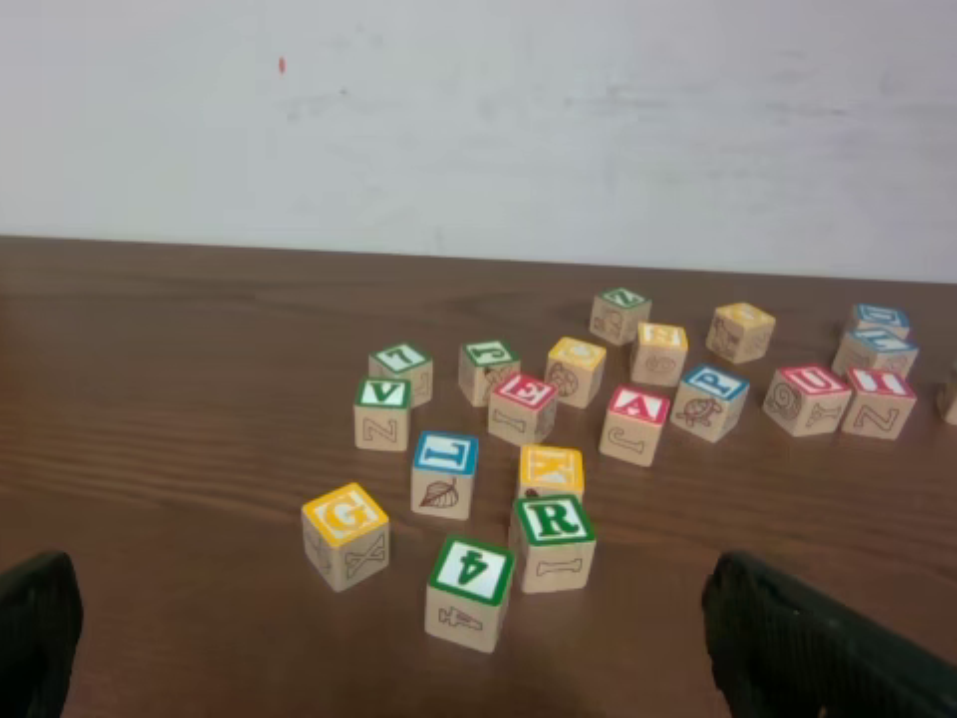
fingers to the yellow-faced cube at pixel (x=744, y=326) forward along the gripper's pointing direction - 33.4 centimeters
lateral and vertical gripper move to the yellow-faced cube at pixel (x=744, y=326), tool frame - right: 24.3 centimeters / down: 10.0 centimeters
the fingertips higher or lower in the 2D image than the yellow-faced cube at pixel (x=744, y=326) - lower
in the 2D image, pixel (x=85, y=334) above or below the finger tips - above
